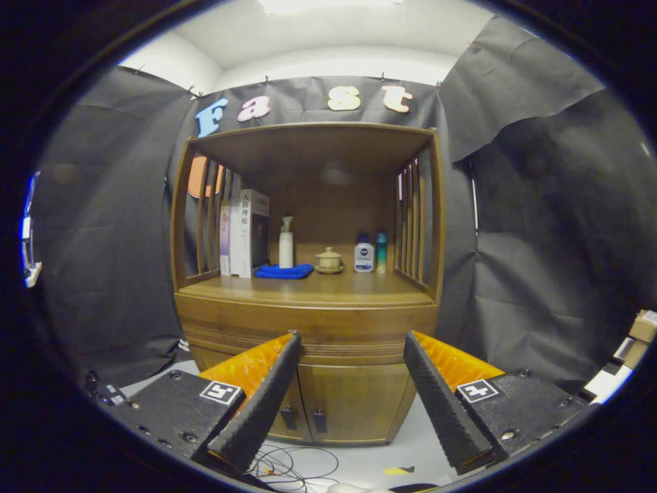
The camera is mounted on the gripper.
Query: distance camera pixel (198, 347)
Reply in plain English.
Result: That's 40 cm.
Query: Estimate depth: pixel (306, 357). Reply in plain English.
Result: 38 cm or so.
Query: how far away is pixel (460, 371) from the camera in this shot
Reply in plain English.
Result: Its depth is about 8 cm.
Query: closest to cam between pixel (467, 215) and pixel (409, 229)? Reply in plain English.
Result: It's pixel (409, 229).
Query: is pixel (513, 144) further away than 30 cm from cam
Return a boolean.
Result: True
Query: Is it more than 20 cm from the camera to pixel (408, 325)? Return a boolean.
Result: True
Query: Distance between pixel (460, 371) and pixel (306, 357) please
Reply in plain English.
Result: ~37 cm
